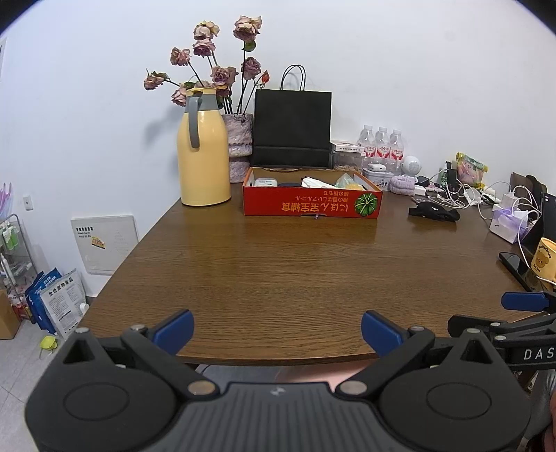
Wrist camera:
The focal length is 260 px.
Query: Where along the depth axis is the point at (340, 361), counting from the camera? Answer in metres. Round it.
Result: 0.26 m
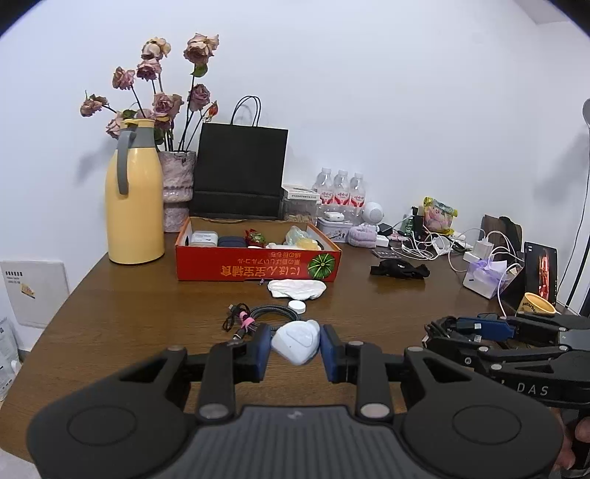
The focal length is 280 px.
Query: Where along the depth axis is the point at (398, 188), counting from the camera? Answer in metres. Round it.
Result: 0.98 m
